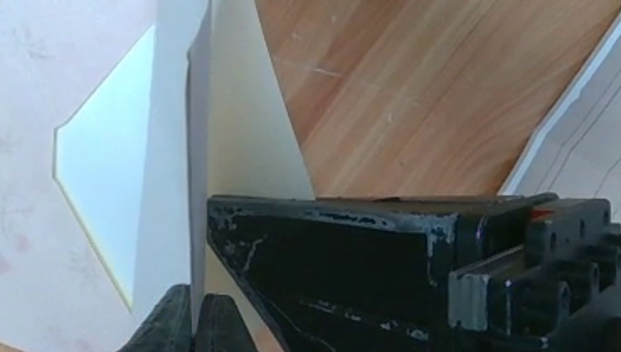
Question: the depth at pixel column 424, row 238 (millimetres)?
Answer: 144

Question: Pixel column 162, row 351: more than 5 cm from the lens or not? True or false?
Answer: true

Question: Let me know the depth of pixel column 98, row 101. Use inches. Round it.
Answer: 10

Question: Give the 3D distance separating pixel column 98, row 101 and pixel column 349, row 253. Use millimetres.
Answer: 142

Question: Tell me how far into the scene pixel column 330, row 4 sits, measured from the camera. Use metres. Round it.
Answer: 0.27

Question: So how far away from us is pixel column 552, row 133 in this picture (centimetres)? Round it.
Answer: 30

